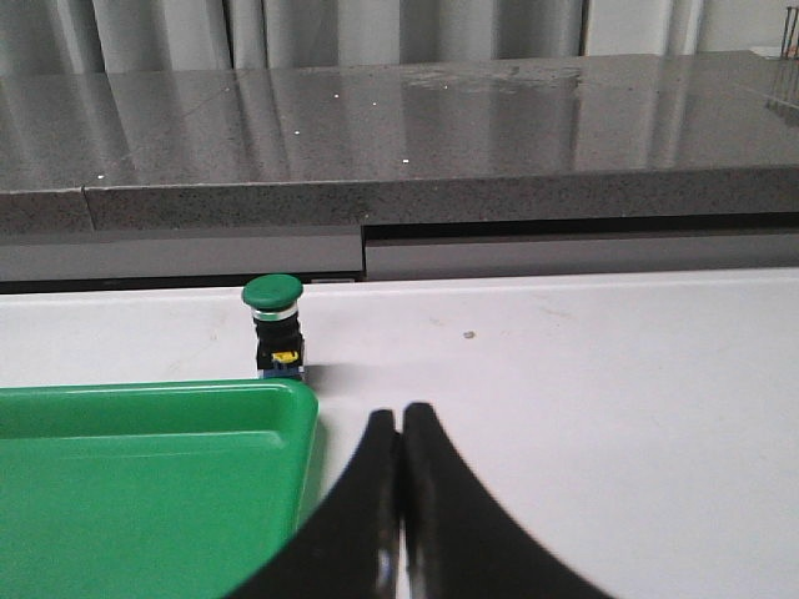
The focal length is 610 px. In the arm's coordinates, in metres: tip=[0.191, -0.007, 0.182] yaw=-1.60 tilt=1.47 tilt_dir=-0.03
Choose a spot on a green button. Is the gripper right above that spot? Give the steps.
Green button: at (276, 327)
Where the gripper would land: below the image
Error right in the image: about -0.084 m
Error up in the image: about 0.248 m
Image right, in the arm's axes = (cos(yaw), sin(yaw)) = (cos(-1.60), sin(-1.60)) = (-0.029, -1.000)
Image up, in the arm's axes = (-sin(yaw), cos(yaw)) = (1.000, -0.029)
Move = error right * image right + error up * image up = -0.084 * (-0.029, -1.000) + 0.248 * (1.000, -0.029) = (0.250, 0.077) m
New position = tip + move = (0.191, -0.007) + (0.250, 0.077) = (0.441, 0.070) m
Distance to move = sqrt(0.250^2 + 0.077^2) = 0.262 m
Lined up (within 0.02 m)? 0.262 >= 0.02, so no
